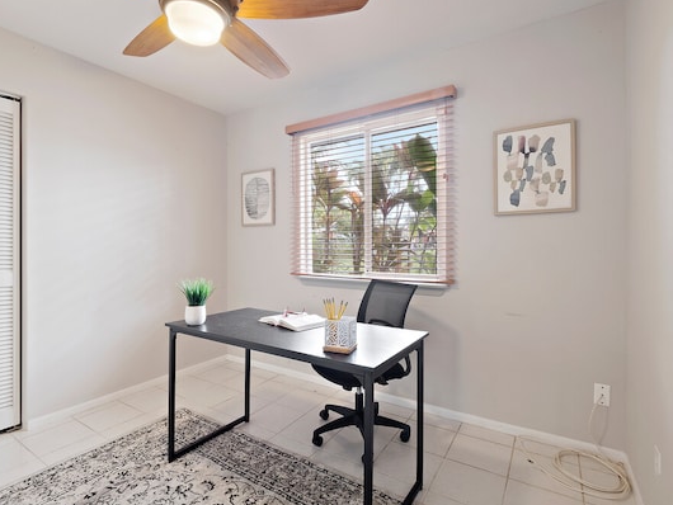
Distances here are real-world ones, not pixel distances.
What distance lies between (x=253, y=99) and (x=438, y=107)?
5.83ft

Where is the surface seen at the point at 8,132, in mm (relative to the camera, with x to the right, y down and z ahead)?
(-2150, -787, 2309)

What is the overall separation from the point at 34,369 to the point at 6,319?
39 cm

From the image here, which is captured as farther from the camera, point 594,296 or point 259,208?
point 259,208

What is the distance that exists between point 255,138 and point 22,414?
2.83m

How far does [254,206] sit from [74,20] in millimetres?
1880

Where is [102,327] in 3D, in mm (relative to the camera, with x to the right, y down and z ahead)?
(-1833, 587, 2788)

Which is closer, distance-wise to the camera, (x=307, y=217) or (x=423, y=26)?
(x=423, y=26)

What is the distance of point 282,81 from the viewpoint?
3048 millimetres

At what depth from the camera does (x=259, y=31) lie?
230 cm

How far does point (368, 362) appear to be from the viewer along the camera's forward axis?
142 centimetres

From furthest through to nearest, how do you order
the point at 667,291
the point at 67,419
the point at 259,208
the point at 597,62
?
the point at 259,208
the point at 67,419
the point at 597,62
the point at 667,291

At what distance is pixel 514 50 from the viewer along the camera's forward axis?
2.32 metres

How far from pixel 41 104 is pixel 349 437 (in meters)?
3.04

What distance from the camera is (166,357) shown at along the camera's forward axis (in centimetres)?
326

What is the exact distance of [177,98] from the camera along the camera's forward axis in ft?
10.9

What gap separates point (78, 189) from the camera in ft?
8.62

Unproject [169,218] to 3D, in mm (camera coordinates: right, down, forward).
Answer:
(-1538, -312, 3287)

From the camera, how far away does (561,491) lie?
6.01 ft

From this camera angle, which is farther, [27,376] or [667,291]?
[27,376]

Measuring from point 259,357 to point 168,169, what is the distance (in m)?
1.99

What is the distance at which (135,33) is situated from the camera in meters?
2.32

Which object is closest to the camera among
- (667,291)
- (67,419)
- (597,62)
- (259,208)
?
(667,291)
